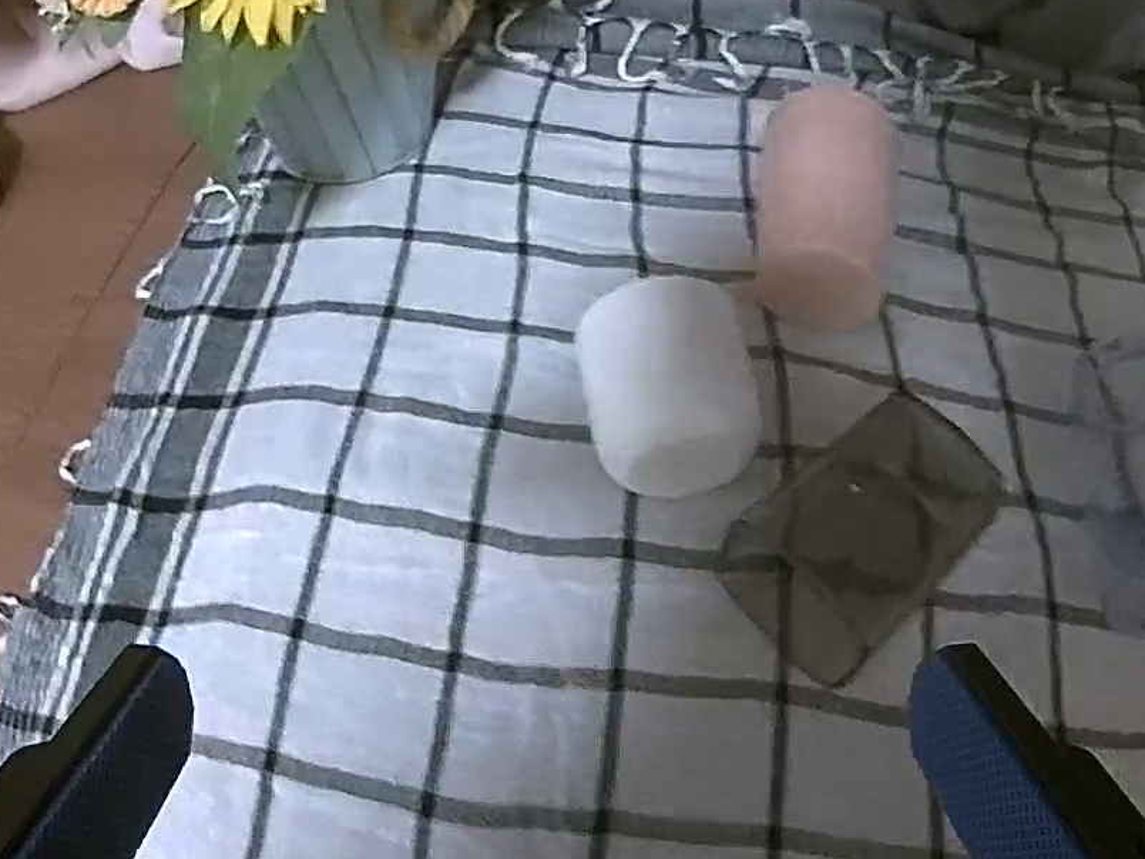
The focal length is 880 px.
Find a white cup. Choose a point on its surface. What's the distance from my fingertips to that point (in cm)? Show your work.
Where the fingertips would meet: pixel (547, 632), depth ≈ 13.1 cm
White cup: pixel (658, 345), depth ≈ 31.4 cm
Ahead = object depth - fingertip depth = 31.4 - 13.1 = 18.3 cm
Right of the fingertips ≈ 4.0 cm
Down from the fingertips ≈ -5.6 cm
Distance = sqrt(ahead^2 + right^2 + down^2) = sqrt(18.3^2 + 4.0^2 + (-5.6)^2) = 19.6 cm
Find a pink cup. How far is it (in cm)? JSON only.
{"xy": [832, 146], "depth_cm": 37.8}
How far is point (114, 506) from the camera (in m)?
0.343
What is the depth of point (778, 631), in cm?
30.9
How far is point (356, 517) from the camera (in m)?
0.340
